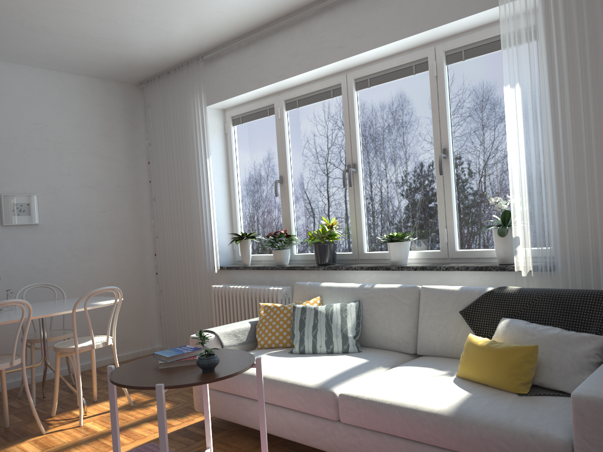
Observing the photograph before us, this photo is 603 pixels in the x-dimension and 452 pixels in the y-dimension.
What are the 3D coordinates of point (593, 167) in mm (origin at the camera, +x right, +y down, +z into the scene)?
(1491, -345, 2663)

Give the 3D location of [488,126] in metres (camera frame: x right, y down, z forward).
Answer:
(1.21, -0.70, 3.37)

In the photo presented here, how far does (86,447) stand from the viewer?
316 cm

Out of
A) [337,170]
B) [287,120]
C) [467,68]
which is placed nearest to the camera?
[467,68]

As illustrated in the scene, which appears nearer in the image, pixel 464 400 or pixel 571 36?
pixel 464 400

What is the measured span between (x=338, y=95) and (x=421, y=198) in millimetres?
1109

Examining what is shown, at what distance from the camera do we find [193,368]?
2.21 metres

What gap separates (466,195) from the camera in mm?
3492

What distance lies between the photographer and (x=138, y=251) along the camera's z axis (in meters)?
5.56

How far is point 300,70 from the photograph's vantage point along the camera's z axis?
13.5 ft

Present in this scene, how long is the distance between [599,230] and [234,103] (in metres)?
3.32

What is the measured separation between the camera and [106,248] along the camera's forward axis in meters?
5.31

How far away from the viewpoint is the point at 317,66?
398cm

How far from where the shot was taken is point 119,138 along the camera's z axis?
5459 mm

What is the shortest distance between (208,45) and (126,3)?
1009 mm

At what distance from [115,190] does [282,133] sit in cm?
199

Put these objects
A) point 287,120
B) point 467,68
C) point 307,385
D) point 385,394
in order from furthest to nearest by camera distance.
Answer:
1. point 287,120
2. point 467,68
3. point 307,385
4. point 385,394

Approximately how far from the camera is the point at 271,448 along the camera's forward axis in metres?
2.96

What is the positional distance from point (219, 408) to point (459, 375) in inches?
57.4

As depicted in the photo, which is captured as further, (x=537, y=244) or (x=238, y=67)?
(x=238, y=67)

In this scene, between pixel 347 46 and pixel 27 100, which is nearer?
pixel 347 46

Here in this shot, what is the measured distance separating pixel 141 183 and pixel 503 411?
14.9ft

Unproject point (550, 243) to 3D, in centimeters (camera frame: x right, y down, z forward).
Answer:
(135, 4, 282)
